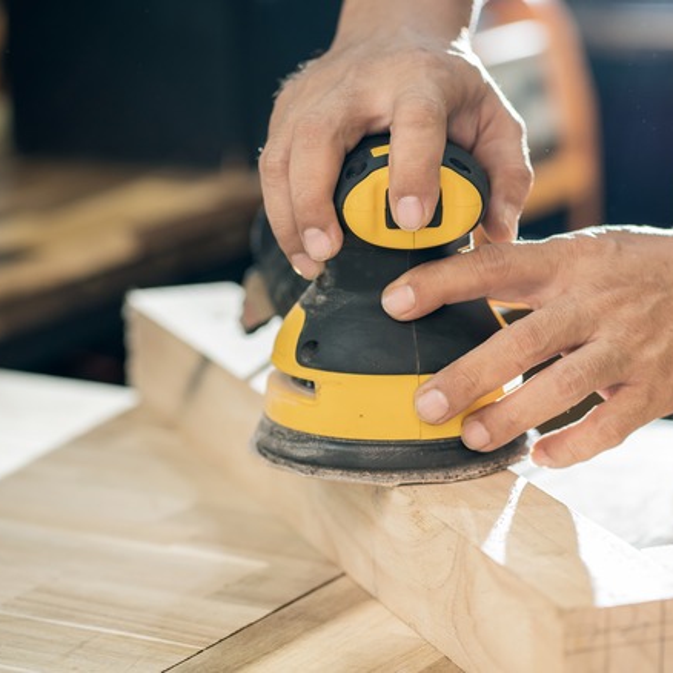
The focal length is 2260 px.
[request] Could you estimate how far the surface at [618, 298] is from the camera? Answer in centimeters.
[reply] approx. 104.6 cm
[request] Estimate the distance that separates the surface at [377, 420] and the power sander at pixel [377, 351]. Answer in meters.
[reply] approx. 0.032 m
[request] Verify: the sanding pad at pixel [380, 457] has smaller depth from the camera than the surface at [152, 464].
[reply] yep
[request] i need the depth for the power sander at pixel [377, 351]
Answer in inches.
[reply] approx. 40.8 in
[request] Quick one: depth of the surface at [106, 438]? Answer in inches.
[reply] approx. 50.9 in
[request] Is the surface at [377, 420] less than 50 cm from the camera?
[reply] nope
